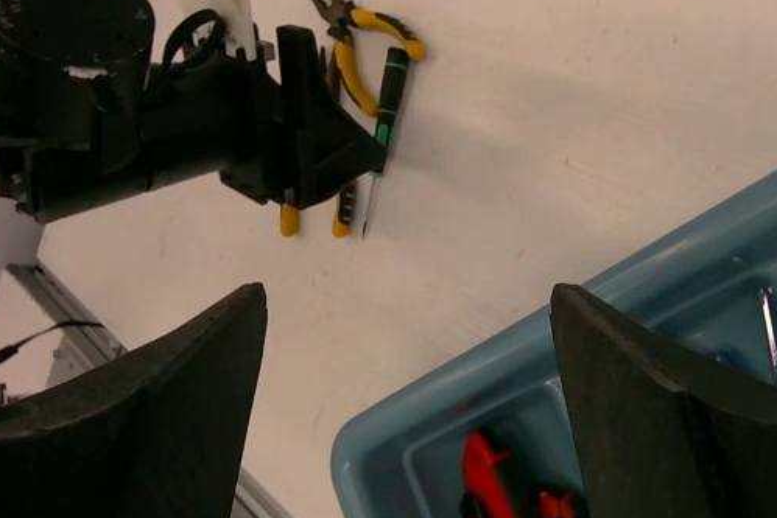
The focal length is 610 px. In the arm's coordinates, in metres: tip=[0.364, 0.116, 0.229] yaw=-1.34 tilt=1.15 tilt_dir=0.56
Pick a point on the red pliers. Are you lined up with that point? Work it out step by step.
Red pliers: at (508, 511)
Going straight down, the gripper lands at: (657, 313)
Offset right in the picture ≈ -0.075 m
Offset up in the picture ≈ -0.104 m
Picture right, in the arm's axes = (cos(yaw), sin(yaw)) = (cos(-1.34), sin(-1.34)) = (0.229, -0.973)
Picture up, in the arm's axes = (-sin(yaw), cos(yaw)) = (0.973, 0.229)
Move = offset right · picture right + offset up · picture up = -0.075 · (0.229, -0.973) + (-0.104) · (0.973, 0.229) = (-0.118, 0.049) m
Goal = tip + move = (0.364, 0.116) + (-0.118, 0.049) = (0.246, 0.165) m
Length of the move = √((-0.118)² + 0.049²) = 0.128 m
Lined up (within 0.02 m)? 0.128 ≥ 0.02, so no
